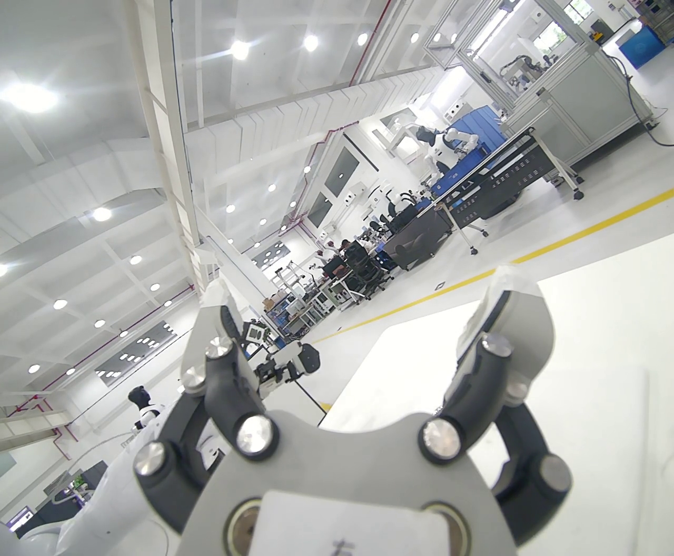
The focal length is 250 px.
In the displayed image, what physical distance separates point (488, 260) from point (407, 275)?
203.2 centimetres

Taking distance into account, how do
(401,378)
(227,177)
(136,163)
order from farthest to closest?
1. (227,177)
2. (136,163)
3. (401,378)

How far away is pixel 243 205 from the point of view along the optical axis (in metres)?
5.07

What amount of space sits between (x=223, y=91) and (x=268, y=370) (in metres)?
3.89

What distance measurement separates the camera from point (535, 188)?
3.00 metres

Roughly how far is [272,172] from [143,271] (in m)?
3.11

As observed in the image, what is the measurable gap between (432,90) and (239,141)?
15.842 ft

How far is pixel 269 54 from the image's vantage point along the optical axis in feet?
10.59

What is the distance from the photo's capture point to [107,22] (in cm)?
191.0

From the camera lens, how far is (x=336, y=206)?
19.612 ft

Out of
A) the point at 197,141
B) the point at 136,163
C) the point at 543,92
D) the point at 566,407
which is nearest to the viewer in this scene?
the point at 566,407

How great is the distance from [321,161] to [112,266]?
179.91 inches

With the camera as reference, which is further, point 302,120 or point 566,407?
point 302,120

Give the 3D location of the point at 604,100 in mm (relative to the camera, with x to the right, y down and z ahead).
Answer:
(2329, -1409, 2016)

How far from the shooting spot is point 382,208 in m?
4.57

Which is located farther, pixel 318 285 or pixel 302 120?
pixel 318 285

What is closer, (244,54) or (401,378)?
(401,378)

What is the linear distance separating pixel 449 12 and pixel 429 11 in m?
0.35

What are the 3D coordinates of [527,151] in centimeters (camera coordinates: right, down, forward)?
(165.2, -96.1, 216.4)

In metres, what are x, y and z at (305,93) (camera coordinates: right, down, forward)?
(-0.579, -2.887, 4.284)

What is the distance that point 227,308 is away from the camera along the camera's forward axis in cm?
9.4

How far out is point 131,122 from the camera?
2.73 m

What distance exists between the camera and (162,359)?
205.13 inches
